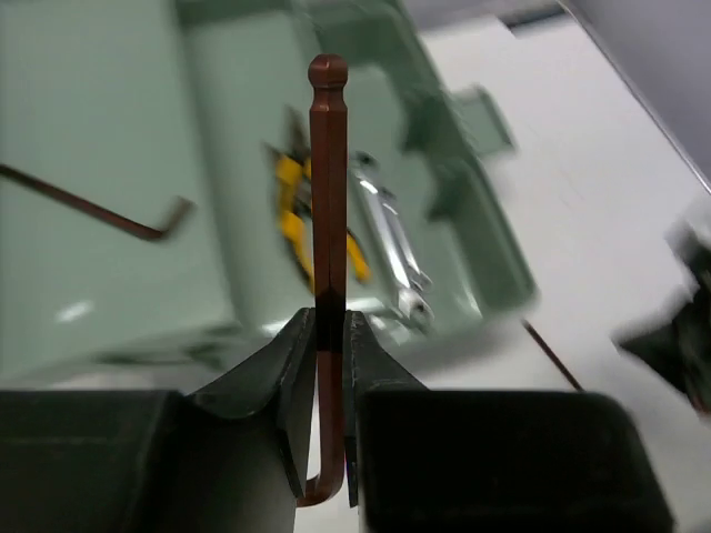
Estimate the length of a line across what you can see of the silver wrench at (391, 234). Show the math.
True span ≈ 23.5 cm
Endpoints: (363, 152), (424, 327)
Apparent span = √((424 - 363)² + (327 - 152)²) = 185 px
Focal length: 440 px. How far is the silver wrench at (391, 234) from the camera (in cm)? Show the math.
Depth = focal length · true span / apparent span = 440 · 23.5 / 185 = 55.9 cm
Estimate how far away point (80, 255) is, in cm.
31.4
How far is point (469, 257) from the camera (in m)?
0.510
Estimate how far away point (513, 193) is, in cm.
56.4
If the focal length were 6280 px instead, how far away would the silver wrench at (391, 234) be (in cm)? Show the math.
Depth = focal length · true span / apparent span = 6280 · 23.5 / 185 = 797.7 cm
